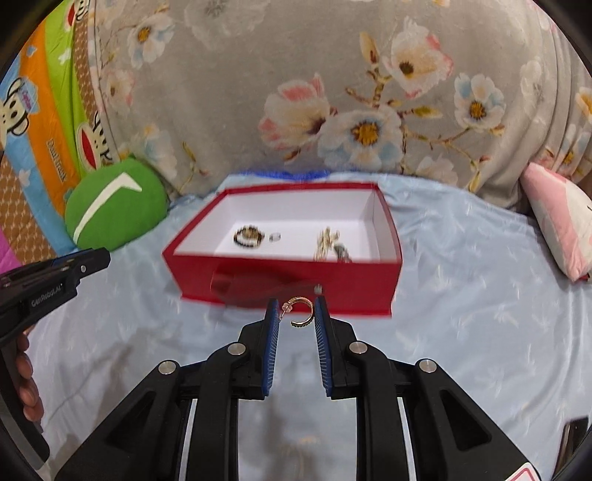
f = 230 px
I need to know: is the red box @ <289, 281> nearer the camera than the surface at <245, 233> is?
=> yes
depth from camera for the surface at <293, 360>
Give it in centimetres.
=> 24.3 centimetres, roughly.
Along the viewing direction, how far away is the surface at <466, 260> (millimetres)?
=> Estimated at 337 millimetres.
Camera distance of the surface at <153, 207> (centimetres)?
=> The surface at <153, 207> sits about 56.9 centimetres away.
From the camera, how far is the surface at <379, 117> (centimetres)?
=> Maybe 44.2 centimetres.
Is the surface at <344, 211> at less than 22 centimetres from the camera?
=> no
